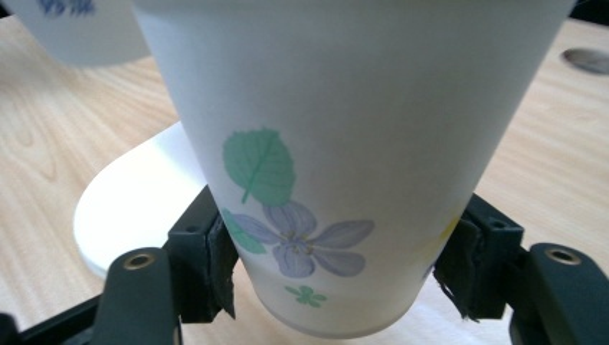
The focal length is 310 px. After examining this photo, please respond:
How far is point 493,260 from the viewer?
70 mm

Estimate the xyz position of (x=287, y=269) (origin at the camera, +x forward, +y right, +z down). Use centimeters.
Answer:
(6.4, -0.3, 2.0)

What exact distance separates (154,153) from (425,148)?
0.631 feet

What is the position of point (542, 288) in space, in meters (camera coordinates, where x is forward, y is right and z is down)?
(0.057, 0.044, 0.021)

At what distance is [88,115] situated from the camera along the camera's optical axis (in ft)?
0.800

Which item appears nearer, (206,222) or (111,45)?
(206,222)

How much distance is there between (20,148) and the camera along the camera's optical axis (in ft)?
0.722

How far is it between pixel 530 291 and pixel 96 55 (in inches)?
5.20

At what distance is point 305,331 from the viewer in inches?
3.26

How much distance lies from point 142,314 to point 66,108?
0.268 meters

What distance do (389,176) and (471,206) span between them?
0.046 m

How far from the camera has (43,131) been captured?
23.2 cm

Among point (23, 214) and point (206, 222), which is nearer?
point (206, 222)

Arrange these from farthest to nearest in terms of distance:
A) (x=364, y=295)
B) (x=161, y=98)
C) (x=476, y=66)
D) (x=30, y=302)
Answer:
(x=161, y=98)
(x=30, y=302)
(x=364, y=295)
(x=476, y=66)

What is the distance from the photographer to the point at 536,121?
22.8 cm

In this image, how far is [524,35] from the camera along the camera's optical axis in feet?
0.111

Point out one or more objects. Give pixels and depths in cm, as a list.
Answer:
- purple flower (302,240): 5.7 cm

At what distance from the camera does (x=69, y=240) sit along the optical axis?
0.171 meters
